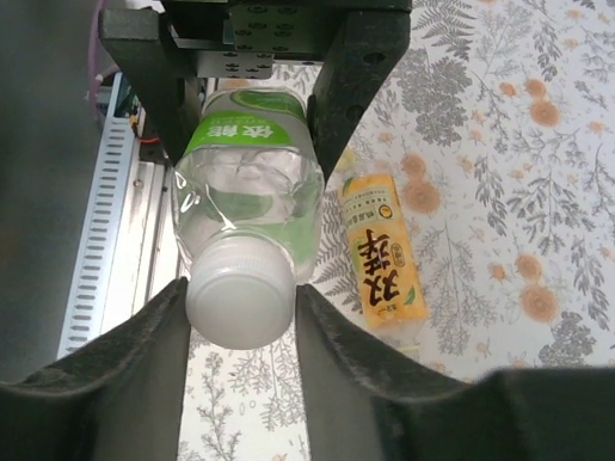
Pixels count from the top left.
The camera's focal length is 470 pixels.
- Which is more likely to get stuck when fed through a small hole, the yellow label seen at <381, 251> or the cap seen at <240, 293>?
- the yellow label
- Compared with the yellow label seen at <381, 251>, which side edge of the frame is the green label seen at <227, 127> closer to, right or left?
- left
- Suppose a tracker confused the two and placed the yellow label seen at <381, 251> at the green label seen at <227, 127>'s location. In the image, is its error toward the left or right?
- left
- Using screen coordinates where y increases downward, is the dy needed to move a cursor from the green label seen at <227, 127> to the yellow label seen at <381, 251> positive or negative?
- positive
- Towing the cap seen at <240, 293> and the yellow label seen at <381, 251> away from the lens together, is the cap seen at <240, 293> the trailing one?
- yes
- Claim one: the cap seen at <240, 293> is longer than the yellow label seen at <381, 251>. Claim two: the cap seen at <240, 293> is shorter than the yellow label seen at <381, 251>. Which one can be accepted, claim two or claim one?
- claim two
